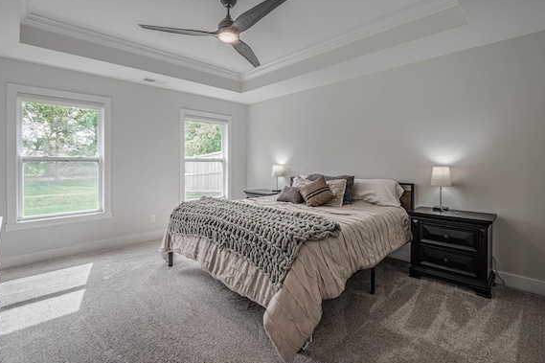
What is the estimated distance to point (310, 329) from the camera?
1.83m

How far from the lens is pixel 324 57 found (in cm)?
370

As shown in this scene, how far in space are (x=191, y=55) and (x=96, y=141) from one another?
72.0 inches

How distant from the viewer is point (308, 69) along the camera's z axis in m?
3.88

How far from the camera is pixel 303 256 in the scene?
1960 millimetres

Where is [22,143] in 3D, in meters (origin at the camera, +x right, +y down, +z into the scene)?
(-3.06, -0.47, 3.59)

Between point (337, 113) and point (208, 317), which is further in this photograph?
point (337, 113)

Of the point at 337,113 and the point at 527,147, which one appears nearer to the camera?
the point at 527,147

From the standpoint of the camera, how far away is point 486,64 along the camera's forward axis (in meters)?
2.98

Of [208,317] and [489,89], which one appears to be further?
[489,89]

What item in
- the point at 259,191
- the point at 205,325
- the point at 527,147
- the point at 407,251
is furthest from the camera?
the point at 259,191

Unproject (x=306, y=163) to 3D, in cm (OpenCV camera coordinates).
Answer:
(58, -30, 480)

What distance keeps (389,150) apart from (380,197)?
70cm

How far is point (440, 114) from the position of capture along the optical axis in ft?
10.9

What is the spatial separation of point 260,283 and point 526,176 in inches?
109

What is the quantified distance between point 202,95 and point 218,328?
4.06 m

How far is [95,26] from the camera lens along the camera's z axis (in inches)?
127

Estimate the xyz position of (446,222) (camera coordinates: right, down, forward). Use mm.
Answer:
(1752, 414, 2849)

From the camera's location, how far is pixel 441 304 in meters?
2.50

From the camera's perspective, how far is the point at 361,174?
4094 mm

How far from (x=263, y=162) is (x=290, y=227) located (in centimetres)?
353

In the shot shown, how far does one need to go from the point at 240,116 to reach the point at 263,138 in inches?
28.3

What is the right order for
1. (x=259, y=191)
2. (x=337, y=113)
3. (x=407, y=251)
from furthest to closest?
1. (x=259, y=191)
2. (x=337, y=113)
3. (x=407, y=251)
